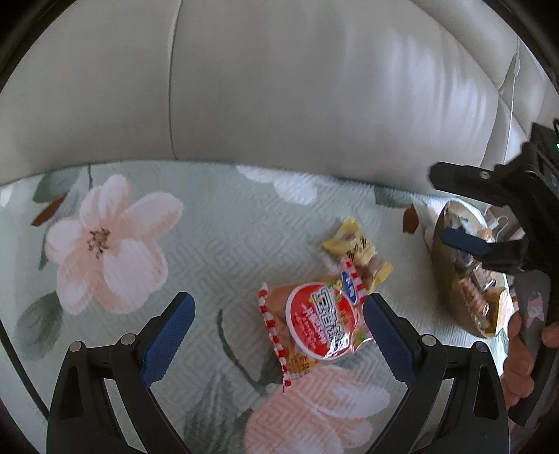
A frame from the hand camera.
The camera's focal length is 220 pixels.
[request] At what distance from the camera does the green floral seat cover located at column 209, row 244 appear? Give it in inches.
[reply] Around 9.2 inches.
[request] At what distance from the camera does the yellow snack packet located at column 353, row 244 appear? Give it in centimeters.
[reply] Around 24.7 centimeters.
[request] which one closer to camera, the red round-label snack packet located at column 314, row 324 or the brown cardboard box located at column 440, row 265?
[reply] The red round-label snack packet.
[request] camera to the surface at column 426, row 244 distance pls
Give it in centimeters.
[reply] Around 31.4 centimeters.
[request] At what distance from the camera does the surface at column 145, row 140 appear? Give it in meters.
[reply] Around 0.230 meters.
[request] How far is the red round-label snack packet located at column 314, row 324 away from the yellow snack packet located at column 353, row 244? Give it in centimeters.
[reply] Around 11.8 centimeters.
